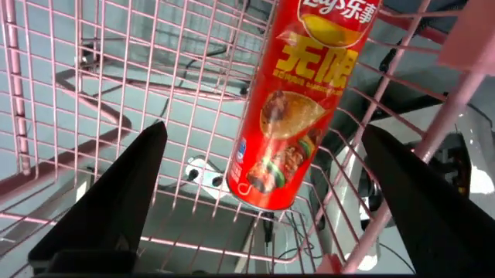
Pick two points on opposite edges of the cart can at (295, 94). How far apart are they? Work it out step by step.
Actual size ~ 6.2 cm
Edge pixels: (256, 79), (334, 110)
Apparent size = sqrt((334 - 256)**2 + (110 - 79)**2) = 84 px
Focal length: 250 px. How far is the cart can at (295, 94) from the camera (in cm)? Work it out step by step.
Distance = focal length * actual size / apparent size = 250 * 6.2 / 84 = 18.5 cm
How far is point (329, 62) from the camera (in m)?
0.168
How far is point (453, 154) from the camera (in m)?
0.788
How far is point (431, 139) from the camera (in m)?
0.135
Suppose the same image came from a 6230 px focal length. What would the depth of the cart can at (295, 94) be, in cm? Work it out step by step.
Distance = focal length * actual size / apparent size = 6230 * 6.2 / 84 = 459.8 cm
